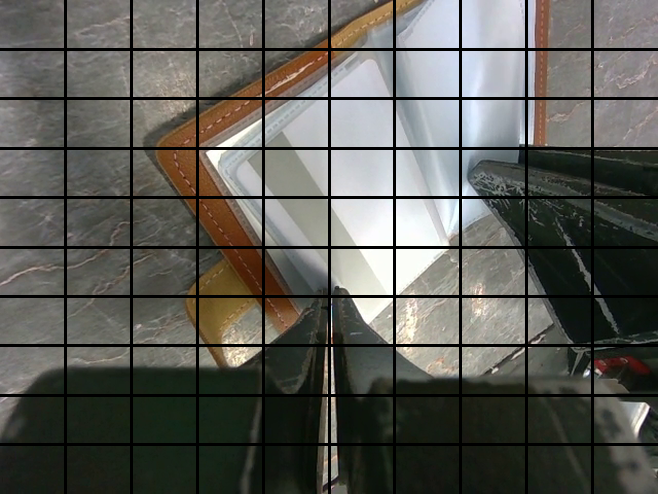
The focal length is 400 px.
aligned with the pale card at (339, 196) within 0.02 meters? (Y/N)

N.

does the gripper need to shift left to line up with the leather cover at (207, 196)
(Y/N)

Y.

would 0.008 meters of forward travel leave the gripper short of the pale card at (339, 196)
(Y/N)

Y.

